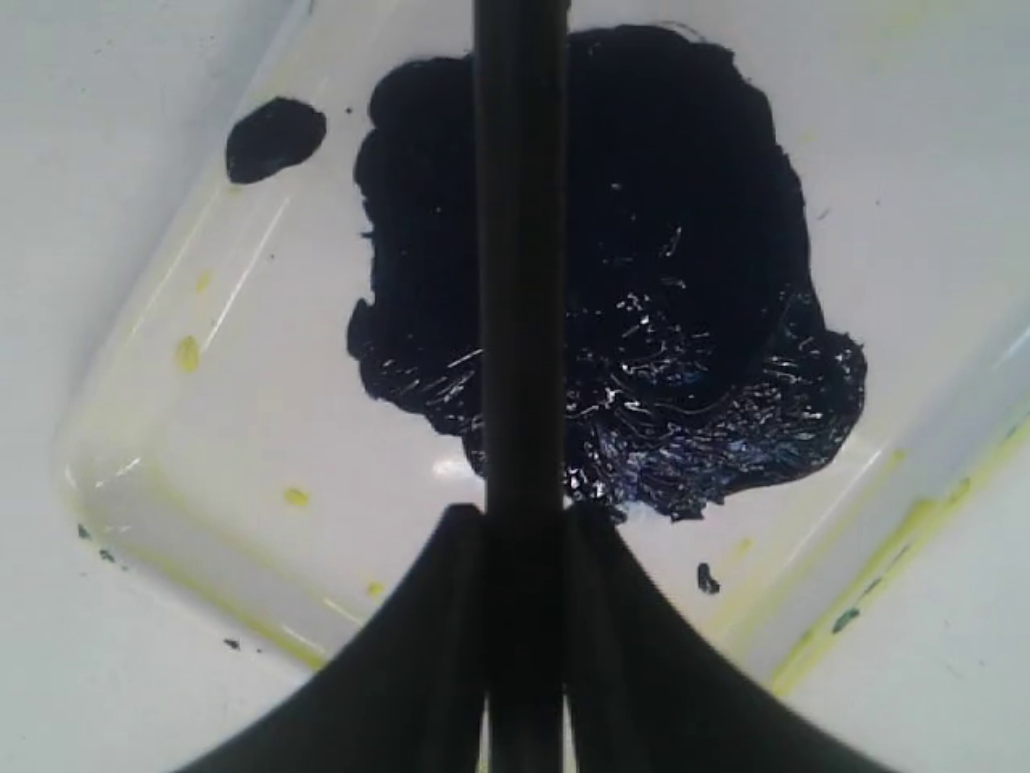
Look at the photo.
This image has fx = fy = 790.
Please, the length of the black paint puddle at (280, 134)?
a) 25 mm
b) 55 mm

a

